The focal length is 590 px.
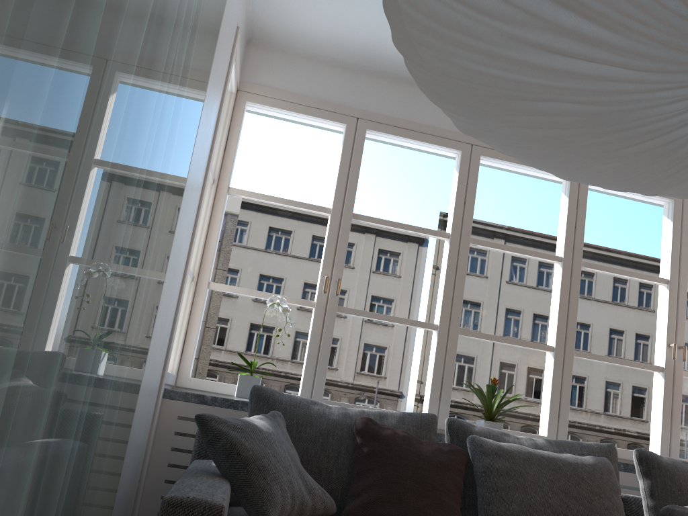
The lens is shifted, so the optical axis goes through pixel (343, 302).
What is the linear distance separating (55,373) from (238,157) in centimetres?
3058

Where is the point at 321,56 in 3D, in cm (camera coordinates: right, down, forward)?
(-13, -140, 339)

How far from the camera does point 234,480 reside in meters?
1.91

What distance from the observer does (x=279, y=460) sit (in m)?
2.01

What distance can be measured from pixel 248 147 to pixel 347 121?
28.2m

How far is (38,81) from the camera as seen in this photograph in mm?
810

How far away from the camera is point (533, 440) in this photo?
2664mm

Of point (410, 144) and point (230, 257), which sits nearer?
point (410, 144)

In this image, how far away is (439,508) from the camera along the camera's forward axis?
7.20 feet

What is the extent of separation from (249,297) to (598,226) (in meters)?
41.0

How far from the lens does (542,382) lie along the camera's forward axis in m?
50.2

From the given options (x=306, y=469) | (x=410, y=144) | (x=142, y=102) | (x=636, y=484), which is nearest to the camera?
(x=142, y=102)

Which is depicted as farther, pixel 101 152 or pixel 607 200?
pixel 607 200

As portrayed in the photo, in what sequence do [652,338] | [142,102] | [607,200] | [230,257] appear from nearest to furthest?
[142,102] → [607,200] → [652,338] → [230,257]

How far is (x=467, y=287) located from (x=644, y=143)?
2123 inches

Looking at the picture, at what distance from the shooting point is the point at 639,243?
24.0 metres

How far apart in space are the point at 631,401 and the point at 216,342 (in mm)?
38123

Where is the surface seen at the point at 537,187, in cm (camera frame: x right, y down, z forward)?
(860, -514, 2645)

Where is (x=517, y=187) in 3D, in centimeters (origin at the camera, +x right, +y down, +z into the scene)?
(783, -520, 2689)

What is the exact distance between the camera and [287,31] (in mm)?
3218

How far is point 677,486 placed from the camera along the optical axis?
2630 millimetres

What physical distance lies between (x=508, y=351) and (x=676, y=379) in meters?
50.1

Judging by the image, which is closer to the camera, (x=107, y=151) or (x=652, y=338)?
(x=107, y=151)
